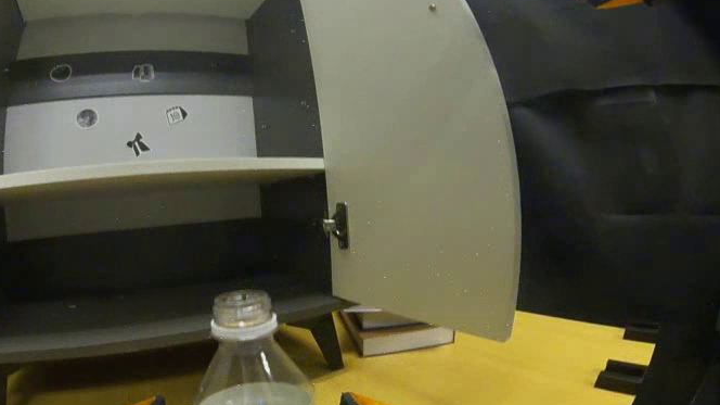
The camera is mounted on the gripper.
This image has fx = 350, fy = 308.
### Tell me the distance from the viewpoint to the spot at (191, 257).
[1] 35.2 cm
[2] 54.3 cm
2

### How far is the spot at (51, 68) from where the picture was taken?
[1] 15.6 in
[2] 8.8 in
1

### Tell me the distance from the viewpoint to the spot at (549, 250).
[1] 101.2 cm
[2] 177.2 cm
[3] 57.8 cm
1

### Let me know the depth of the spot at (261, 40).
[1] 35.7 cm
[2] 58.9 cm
2

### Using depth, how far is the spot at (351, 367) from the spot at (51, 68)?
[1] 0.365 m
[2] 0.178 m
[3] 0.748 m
3

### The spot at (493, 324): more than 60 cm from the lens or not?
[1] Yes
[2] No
2

